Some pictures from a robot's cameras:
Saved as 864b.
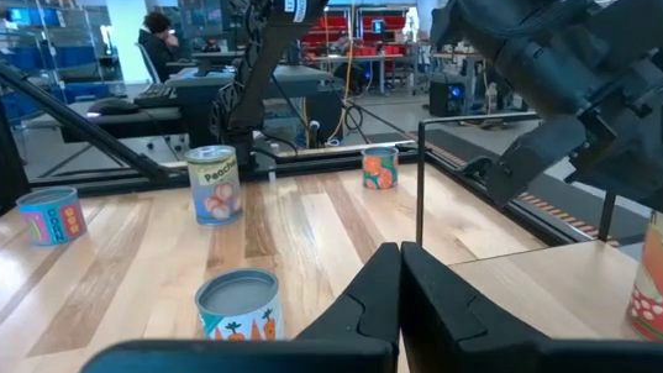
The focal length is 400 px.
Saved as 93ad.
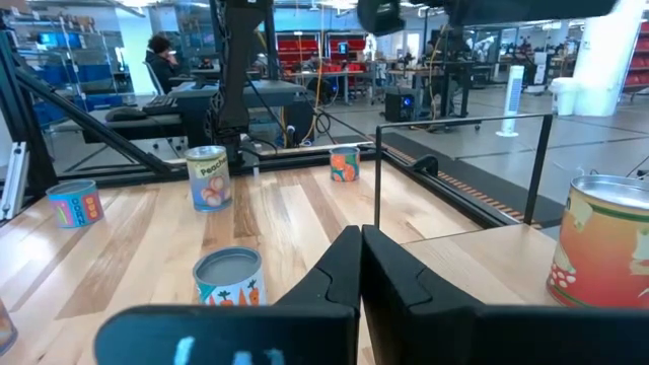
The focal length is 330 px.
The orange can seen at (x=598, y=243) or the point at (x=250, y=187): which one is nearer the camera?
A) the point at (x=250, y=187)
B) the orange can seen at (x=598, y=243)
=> B
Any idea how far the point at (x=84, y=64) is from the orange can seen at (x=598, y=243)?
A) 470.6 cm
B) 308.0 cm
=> A
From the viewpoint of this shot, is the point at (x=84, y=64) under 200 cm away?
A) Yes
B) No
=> B
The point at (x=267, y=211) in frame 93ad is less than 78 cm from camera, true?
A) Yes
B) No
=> A
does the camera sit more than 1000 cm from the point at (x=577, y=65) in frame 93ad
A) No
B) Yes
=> A
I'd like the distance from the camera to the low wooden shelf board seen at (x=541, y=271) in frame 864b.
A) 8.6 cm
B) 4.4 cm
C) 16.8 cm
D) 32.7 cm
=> D
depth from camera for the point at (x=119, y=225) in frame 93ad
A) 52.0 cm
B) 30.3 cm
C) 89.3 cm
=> A
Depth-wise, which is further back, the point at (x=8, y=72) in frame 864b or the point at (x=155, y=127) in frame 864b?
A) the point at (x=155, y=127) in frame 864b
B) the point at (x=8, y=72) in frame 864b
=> A
